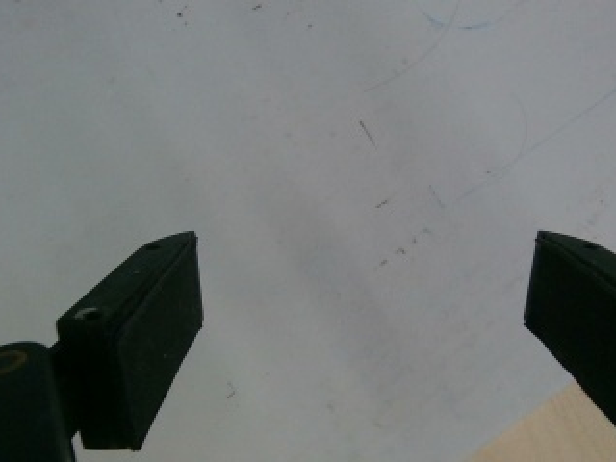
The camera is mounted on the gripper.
nearer item, the spot at pixel [101, 432] vs the spot at pixel [412, 66] = spot at pixel [101, 432]
the spot at pixel [299, 189] distance from lens (m) = 0.224
measured distance the spot at pixel [397, 385] to the spot at pixel [412, 66] (m) = 0.175
the spot at pixel [397, 385] camera depth (m) = 0.225
depth to the spot at pixel [568, 397] (m) = 0.235
distance between the spot at pixel [299, 189] and the spot at pixel [414, 256] (m) = 0.072
